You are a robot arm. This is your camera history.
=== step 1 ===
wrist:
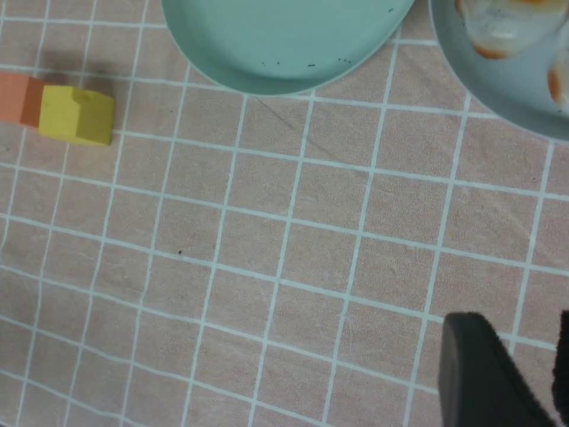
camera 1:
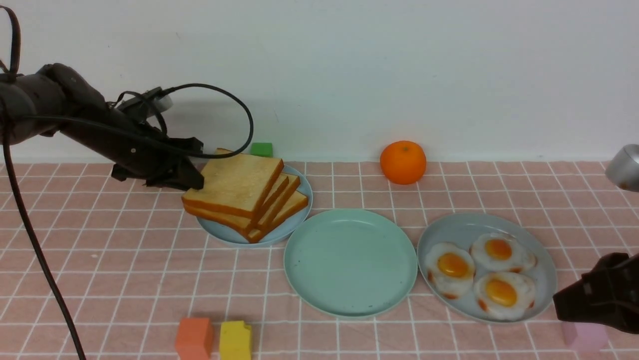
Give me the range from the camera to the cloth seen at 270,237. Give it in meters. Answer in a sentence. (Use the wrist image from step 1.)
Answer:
The cloth seen at 270,237 is at a depth of 0.352 m.
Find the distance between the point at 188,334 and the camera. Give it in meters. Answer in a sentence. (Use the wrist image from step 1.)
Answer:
The depth of the point at 188,334 is 0.370 m.
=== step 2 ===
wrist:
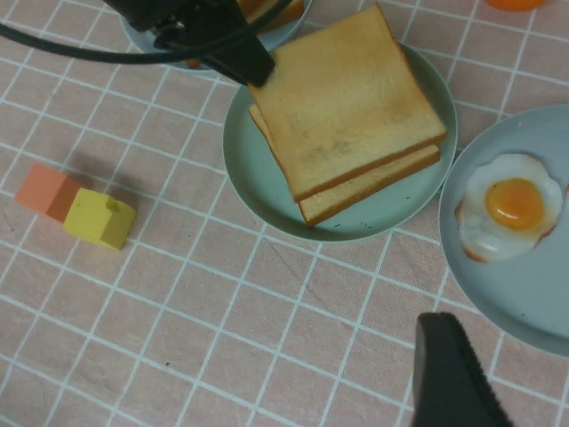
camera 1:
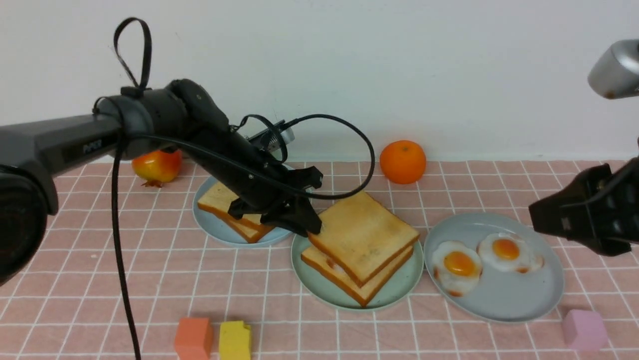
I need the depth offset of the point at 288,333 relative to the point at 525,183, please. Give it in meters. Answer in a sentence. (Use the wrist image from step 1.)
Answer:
Measured from the camera, the point at 288,333 sits behind the point at 525,183 by 0.049 m.
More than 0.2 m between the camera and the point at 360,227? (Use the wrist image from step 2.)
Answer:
Yes.
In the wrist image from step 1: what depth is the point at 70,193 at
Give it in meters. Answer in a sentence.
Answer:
In camera coordinates, the point at 70,193 has a depth of 0.420 m.
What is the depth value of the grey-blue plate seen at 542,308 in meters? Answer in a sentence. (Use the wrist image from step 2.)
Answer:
Relative to the camera, the grey-blue plate seen at 542,308 sits at a depth of 0.366 m.
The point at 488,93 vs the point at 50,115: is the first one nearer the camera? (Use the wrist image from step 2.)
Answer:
Yes.
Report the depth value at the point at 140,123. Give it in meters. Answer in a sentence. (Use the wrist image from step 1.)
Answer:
From where the picture was taken, the point at 140,123 is about 0.399 m away.
